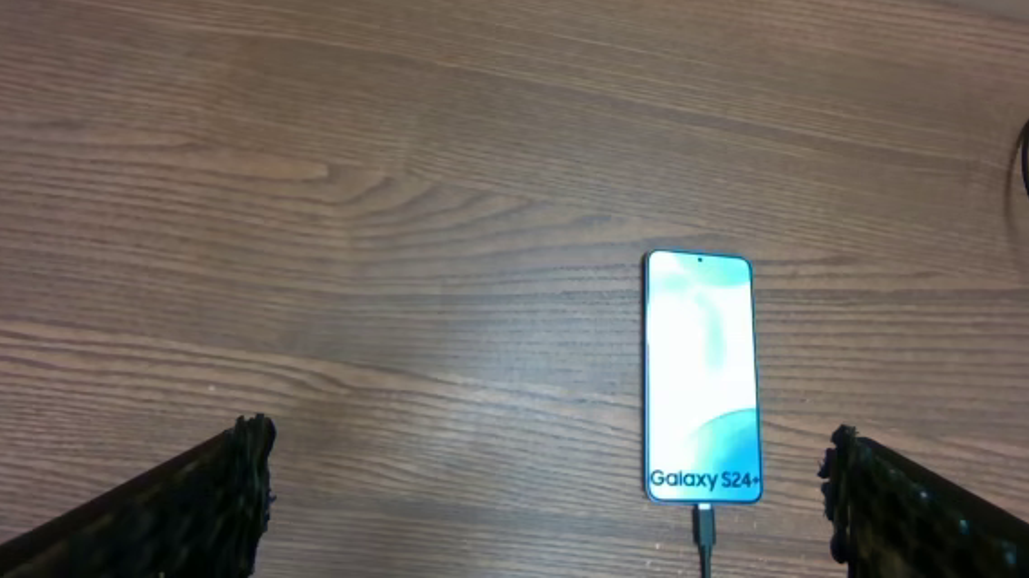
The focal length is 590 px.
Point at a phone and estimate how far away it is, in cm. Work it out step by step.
Position in the image: (704, 423)
Edge pixels: (703, 253), (703, 501)
Size in pixels = 501 - 253 = 248 px
Actual size ~ 15.5 cm
Depth = focal length * actual size / size in pixels = 590 * 15.5 / 248 = 36.9 cm
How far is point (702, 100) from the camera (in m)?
0.442
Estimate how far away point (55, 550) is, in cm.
5.9
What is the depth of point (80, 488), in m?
0.304
